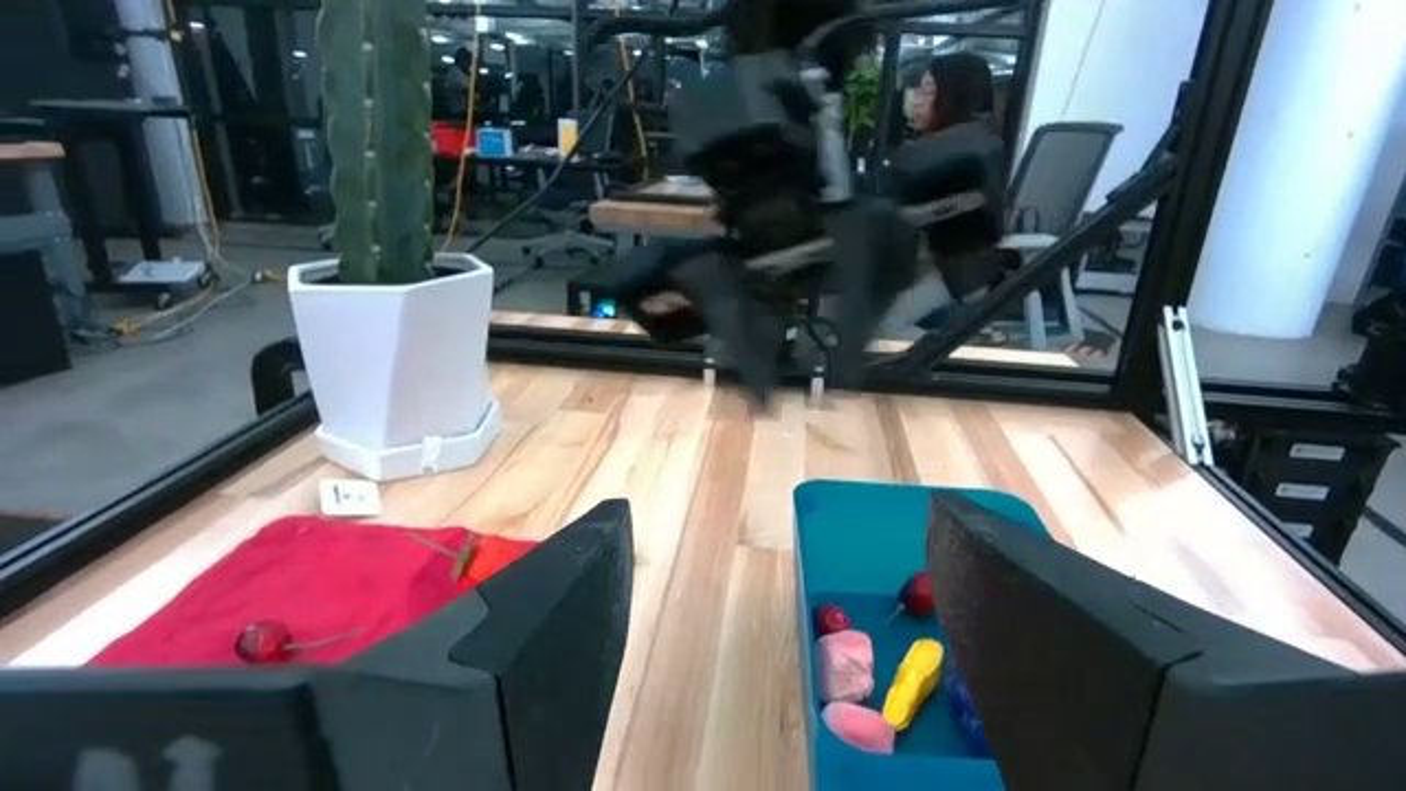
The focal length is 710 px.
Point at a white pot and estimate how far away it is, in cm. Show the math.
Location: (392, 339)
Edges: (306, 372), (483, 364)
Size in the image = √((483 - 306)² + (372 - 364)²) = 177 px
Physical size ≈ 11.9 cm
Distance from the camera = focal length × physical size / size in the image = 710 × 11.9 / 177 = 47.7 cm
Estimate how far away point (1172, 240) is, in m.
0.642
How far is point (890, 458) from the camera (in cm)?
59.1
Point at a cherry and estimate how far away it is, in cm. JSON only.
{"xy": [831, 622], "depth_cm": 36.2}
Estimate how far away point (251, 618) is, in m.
0.362
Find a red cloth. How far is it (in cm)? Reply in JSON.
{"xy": [339, 578], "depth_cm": 39.4}
